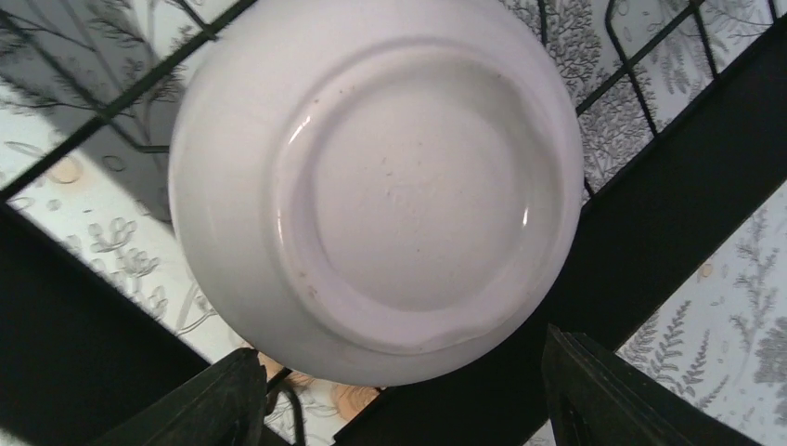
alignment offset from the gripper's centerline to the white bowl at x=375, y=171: Left 0.2 in and up 1.9 in
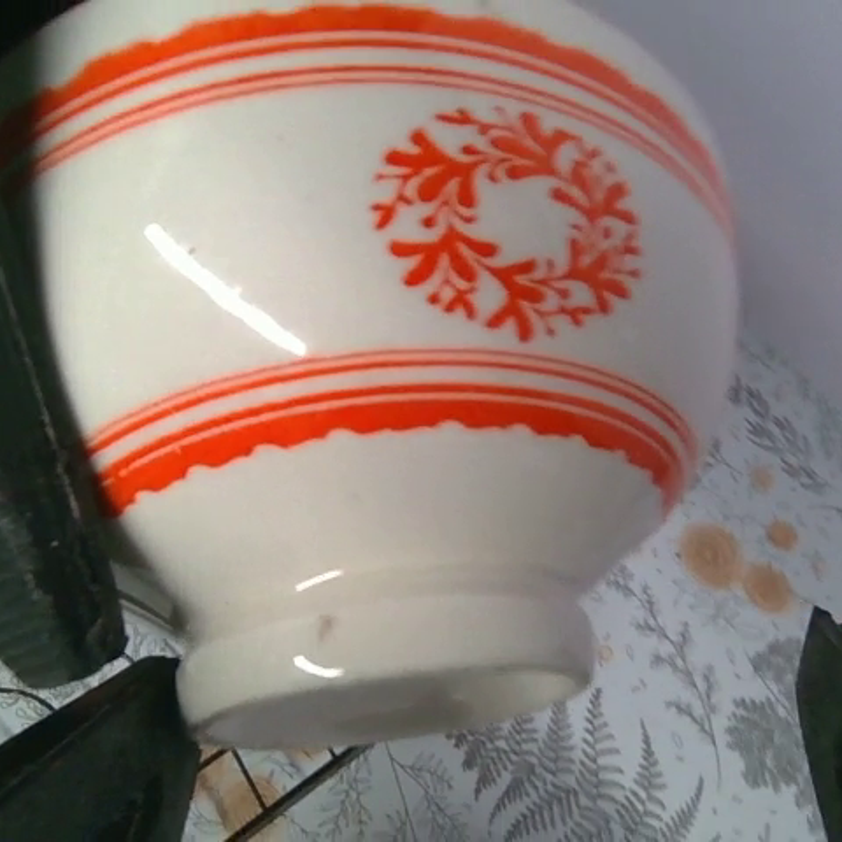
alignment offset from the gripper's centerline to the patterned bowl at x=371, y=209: Left 0.5 in and up 2.4 in
